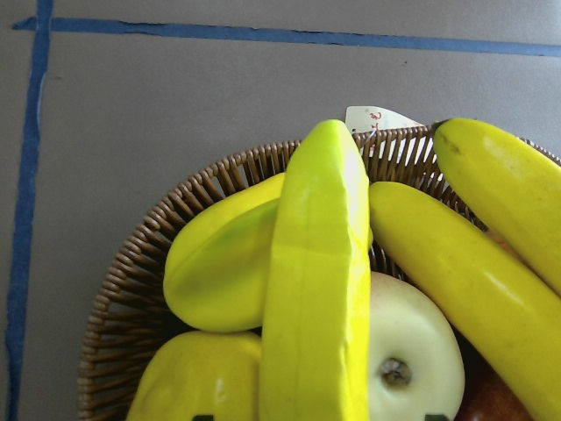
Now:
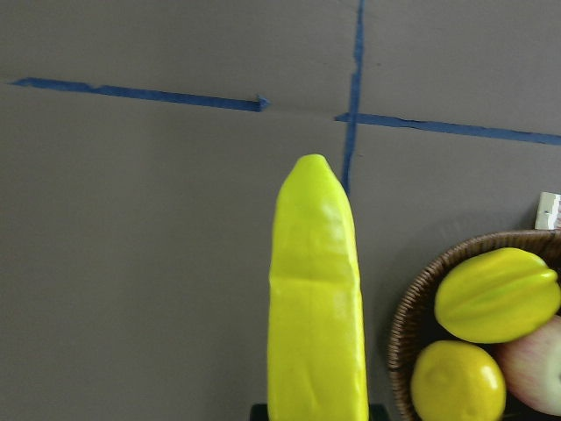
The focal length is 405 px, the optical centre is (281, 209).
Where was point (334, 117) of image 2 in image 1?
[12, 25]
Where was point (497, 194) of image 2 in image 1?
[285, 116]
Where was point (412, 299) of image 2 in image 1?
[119, 280]
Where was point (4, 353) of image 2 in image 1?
out of view
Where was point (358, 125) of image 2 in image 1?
[54, 35]
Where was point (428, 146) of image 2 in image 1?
[170, 57]
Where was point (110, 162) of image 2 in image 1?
out of view
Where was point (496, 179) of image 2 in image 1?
[280, 96]
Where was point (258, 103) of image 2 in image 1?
out of view
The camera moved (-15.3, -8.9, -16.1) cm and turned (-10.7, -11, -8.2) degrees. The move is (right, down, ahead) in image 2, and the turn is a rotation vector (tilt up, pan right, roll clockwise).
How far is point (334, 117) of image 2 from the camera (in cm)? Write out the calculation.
Match in image 1: (12, 25)
Lens distortion: small
Without the rotation = (12, 25) rotated by (10.7, 11, 8.2) degrees = (123, -84)
Parallax in x = 123 − 334 = -211 px
Pixels from centre = 123 − 281 = -158 px
Depth = (focal length × move right − pixels from centre × move ahead) ÷ parallax = (405 × (-15.3) − (-158) × (-16.1)) ÷ (-211) = (-6196.5 − 2543.8) ÷ (-211) = -8740.3 ÷ (-211) = 41.4 cm
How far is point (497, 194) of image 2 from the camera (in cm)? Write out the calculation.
Match in image 1: (285, 116)
Lens distortion: small
Without the rotation = (285, 116) rotated by (10.7, 11, 8.2) degrees = (387, 36)
Parallax in y = 36 − 194 = -158 px
Pixels from centre = 36 − 209 = -173 px
Depth = (focal length × move down − pixels from centre × move ahead) ÷ parallax = (405 × (-8.9) − (-173) × (-16.1)) ÷ (-158) = (-3604.5 − 2785.3) ÷ (-158) = -6389.8 ÷ (-158) = 40.4 cm
